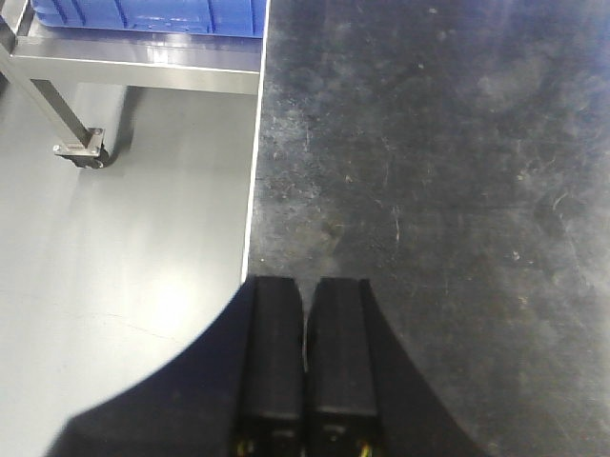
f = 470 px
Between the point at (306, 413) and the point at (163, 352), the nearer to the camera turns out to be the point at (306, 413).
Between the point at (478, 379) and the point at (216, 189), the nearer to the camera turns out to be the point at (478, 379).
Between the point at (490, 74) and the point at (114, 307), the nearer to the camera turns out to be the point at (490, 74).
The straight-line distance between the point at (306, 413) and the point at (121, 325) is 101.0cm.
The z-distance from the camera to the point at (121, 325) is 100.0cm.
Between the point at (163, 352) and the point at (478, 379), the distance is 88.9cm.
